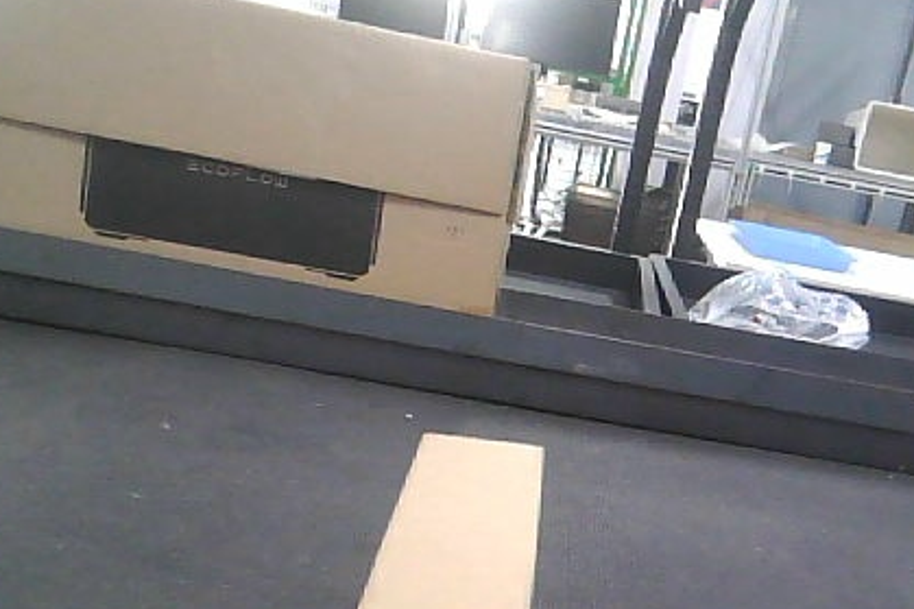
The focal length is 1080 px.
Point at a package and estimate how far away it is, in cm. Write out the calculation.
Position in the image: (131, 114)
Edges: (202, 261), (249, 5)
Span in pixels = √((249 - 202)² + (261 - 5)²) = 260 px
Physical span ≈ 21.6 cm
Distance from the camera = focal length × physical span / span in pixels = 1080 × 21.6 / 260 = 89.7 cm
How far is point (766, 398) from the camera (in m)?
0.976
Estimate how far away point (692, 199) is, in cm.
203.4
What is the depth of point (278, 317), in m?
0.934
